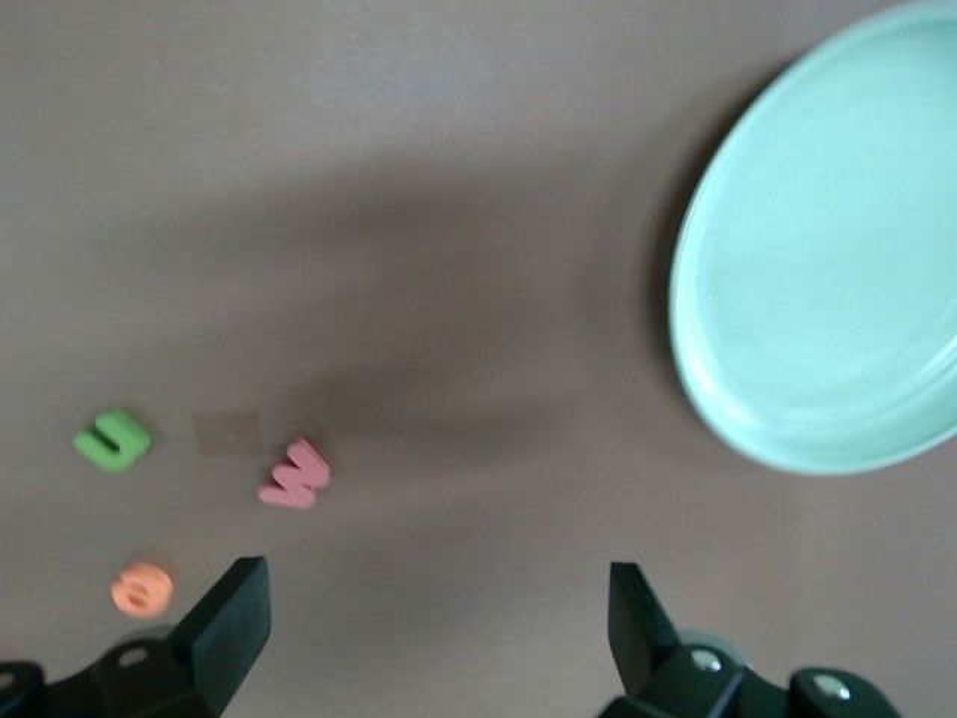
The fingertips would draw level with the blue plate located at x=815, y=269 after a forward move of 10.9 centimetres.
Pointing the fingers straight at the blue plate located at x=815, y=269 calls for a shift of 16.5 centimetres to the right and 8.9 centimetres up.
